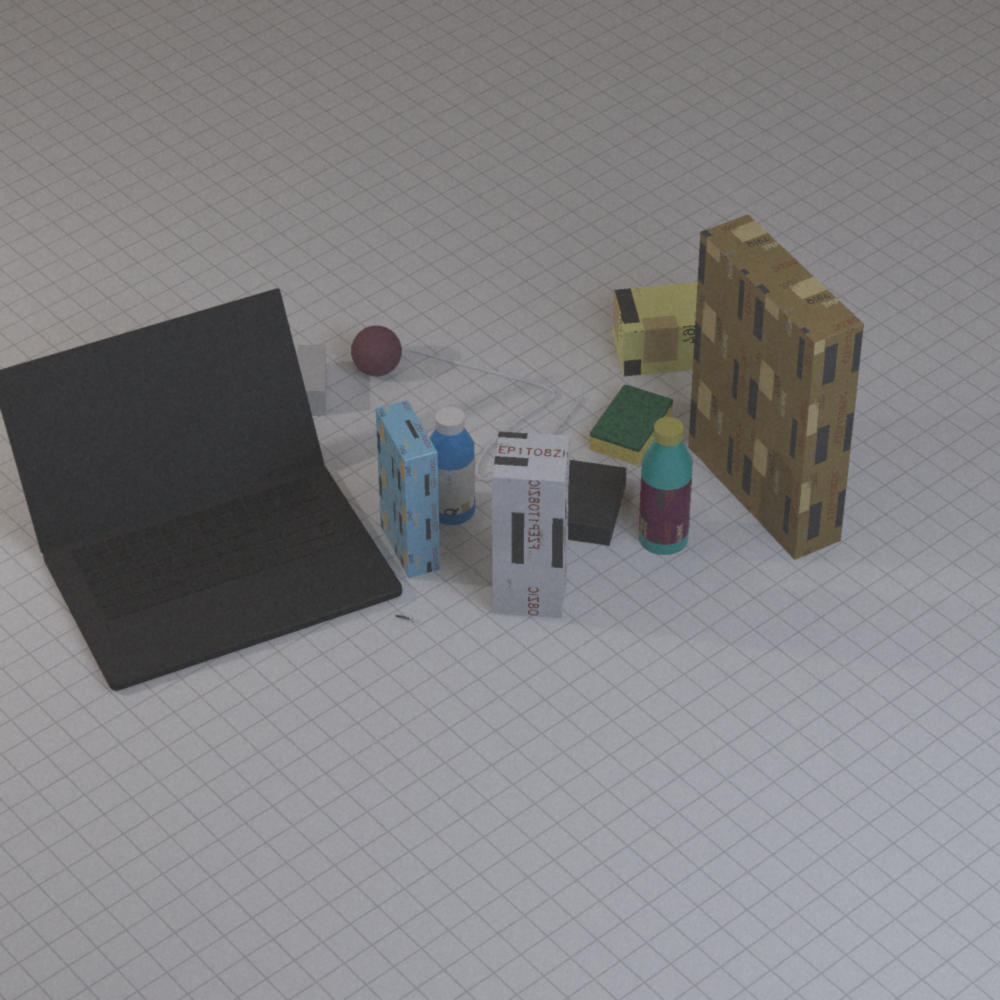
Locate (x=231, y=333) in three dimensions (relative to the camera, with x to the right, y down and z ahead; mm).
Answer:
(-283, -175, 3048)

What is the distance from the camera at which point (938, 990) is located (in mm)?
2606

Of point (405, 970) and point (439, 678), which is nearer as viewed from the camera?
point (405, 970)

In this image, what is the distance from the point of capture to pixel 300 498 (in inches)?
120.74

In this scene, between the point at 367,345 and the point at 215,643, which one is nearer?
the point at 215,643

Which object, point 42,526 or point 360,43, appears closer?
point 42,526

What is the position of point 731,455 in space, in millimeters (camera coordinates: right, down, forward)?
(244, -47, 3056)

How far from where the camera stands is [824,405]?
113.34 inches

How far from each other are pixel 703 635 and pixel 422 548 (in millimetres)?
302

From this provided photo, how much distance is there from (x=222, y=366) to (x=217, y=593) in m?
0.252

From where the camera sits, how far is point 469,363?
10.651 feet

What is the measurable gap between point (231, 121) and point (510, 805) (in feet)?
3.837

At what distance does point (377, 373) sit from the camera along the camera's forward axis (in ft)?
10.519

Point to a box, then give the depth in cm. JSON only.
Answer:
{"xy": [655, 328], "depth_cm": 318.9}

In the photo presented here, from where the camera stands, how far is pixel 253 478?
10.106 feet

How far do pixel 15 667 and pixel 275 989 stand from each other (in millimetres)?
492

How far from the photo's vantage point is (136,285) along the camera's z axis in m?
3.350

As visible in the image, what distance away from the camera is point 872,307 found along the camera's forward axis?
130.59 inches
